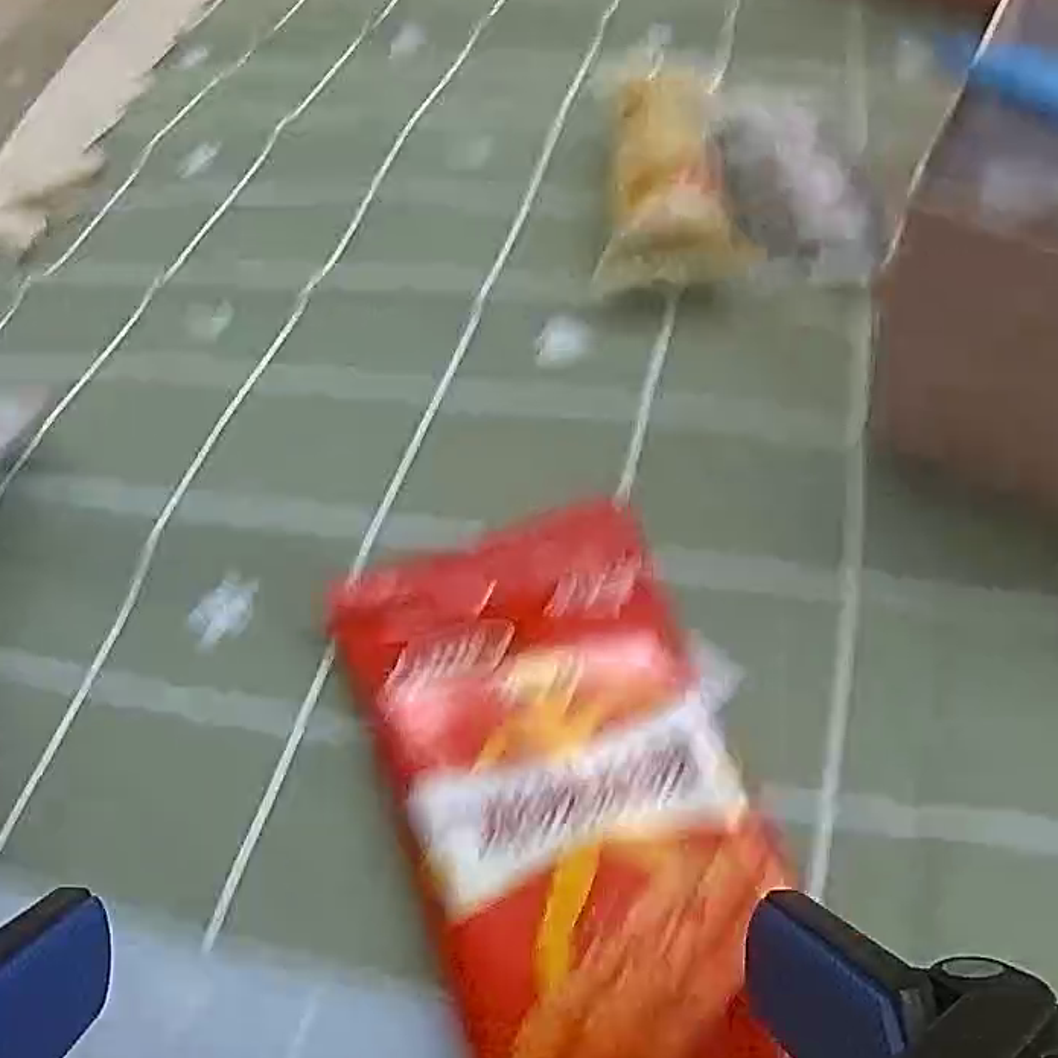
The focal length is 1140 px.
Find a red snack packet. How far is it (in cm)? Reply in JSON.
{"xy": [576, 822], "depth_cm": 18.5}
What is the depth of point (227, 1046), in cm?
18.0
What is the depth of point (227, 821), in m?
0.207
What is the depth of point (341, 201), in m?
0.340
